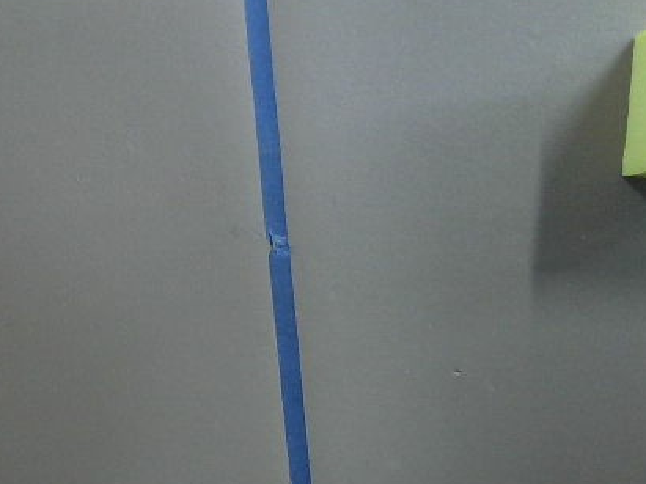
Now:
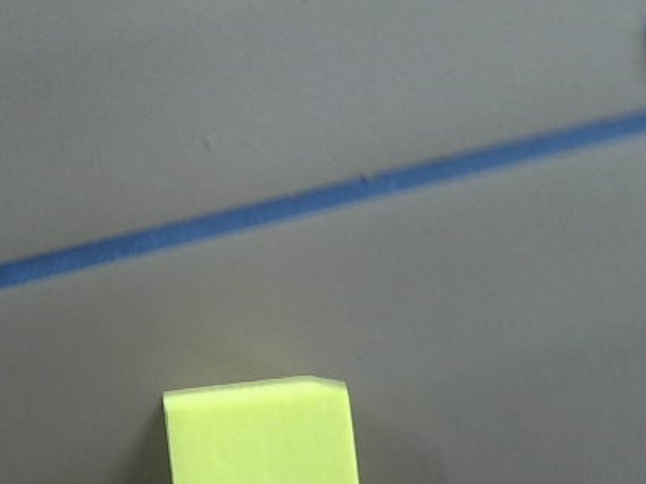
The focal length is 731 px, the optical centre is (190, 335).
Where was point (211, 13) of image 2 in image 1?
out of view
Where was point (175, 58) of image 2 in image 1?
out of view
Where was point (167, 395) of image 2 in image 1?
[637, 33]
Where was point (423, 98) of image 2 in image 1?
out of view
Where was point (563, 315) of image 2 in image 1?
out of view
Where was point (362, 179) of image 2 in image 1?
out of view
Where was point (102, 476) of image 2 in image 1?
[565, 101]
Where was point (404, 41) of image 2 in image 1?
out of view
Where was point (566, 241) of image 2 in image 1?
out of view
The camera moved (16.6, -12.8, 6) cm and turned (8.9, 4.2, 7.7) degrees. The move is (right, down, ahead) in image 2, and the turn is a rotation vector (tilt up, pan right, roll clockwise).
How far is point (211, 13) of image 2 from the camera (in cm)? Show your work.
Match in image 1: out of view, so can't triangulate
Estimated depth ≈ 29.8 cm
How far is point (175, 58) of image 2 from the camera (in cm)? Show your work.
Match in image 1: out of view, so can't triangulate
Estimated depth ≈ 29.6 cm
